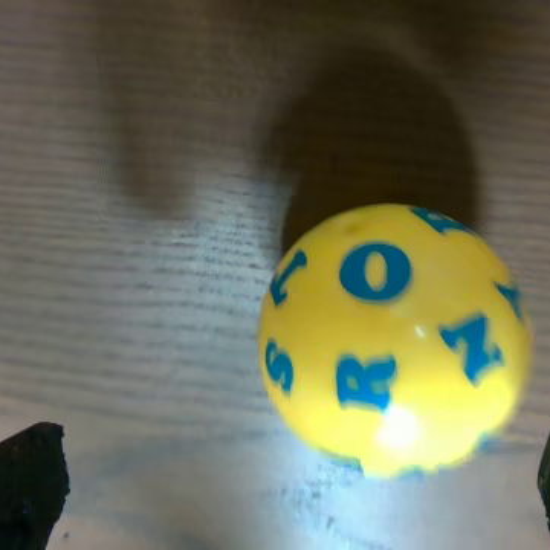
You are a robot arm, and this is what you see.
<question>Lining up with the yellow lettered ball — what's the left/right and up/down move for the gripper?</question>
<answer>Right by 20 mm / up by 20 mm.</answer>
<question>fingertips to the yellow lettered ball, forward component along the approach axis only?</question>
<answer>8 mm.</answer>
